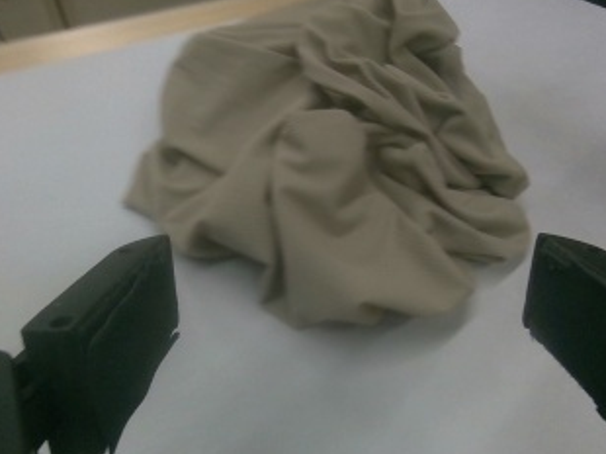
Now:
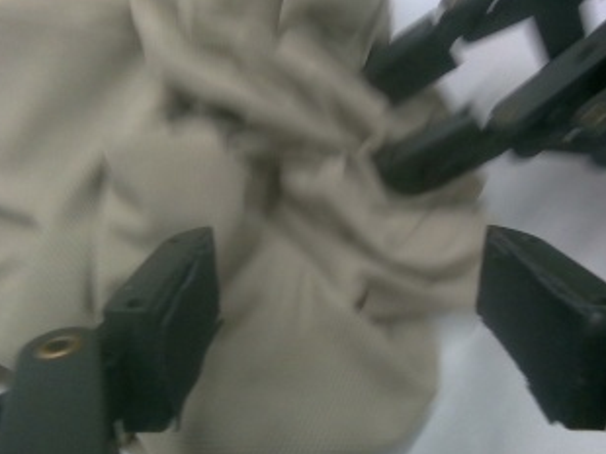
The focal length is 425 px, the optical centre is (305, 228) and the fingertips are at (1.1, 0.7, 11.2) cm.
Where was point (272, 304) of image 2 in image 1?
[372, 223]
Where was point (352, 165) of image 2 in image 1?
[431, 147]
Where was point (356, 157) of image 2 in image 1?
[433, 142]
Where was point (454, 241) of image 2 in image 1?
[495, 208]
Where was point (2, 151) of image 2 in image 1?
[200, 123]
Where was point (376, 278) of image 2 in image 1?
[440, 216]
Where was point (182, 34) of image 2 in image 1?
[327, 58]
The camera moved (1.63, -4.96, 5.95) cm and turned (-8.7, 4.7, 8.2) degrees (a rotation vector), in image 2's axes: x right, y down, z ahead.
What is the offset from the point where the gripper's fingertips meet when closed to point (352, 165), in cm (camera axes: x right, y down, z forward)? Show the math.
Same point in image 1: (431, 147)
Lens distortion: small
Corrected for the turn = (431, 147) rotated by (8.7, -4.7, -8.2) degrees = (381, 65)
Parallax in y = 65 − 165 = -100 px
Pixels from centre = 65 − 228 = -163 px
Depth = (focal length × move down − pixels from centre × move ahead) ÷ parallax = (425 × (-4.96) − (-163) × 5.95) ÷ (-100) = (-2108 − (-969.85)) ÷ (-100) = -1138.15 ÷ (-100) = 11.4 cm
Right of the camera = (x − centre x) × depth ÷ focal length = (352 − 305) × 11.4 ÷ 425 = 1.3 cm
Down from the camera = (y − centre y) × depth ÷ focal length = (165 − 228) × 11.4 ÷ 425 = -1.7 cm
Offset = (right, down, depth) − fingertips = (1.3, -1.7, 11.4) − (1.1, 0.7, 11.2) = (0.2, -2.4, 0.2) cm
Would the fingertips close on that exact spot? no
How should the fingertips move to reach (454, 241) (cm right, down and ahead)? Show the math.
Same point in image 1: (495, 208)
Lens distortion: small
Corrected for the turn = (495, 208) rotated by (8.7, -4.7, -8.2) degrees = (449, 120)
Parallax in y = 120 − 241 = -121 px
Pixels from centre = 120 − 228 = -108 px
Depth = (focal length × move down − pixels from centre × move ahead) ÷ parallax = (425 × (-4.96) − (-108) × 5.95) ÷ (-121) = (-2108 − (-642.6)) ÷ (-121) = -1465.4 ÷ (-121) = 12.1 cm
Right of the camera = (x − centre x) × depth ÷ focal length = (454 − 305) × 12.1 ÷ 425 = 4.2 cm
Down from the camera = (y − centre y) × depth ÷ focal length = (241 − 228) × 12.1 ÷ 425 = 0.4 cm
Offset = (right, down, depth) − fingertips = (4.2, 0.4, 12.1) − (1.1, 0.7, 11.2) = (3.1, -0.3, 0.9) cm
Would the fingertips close on that exact spot? maybe
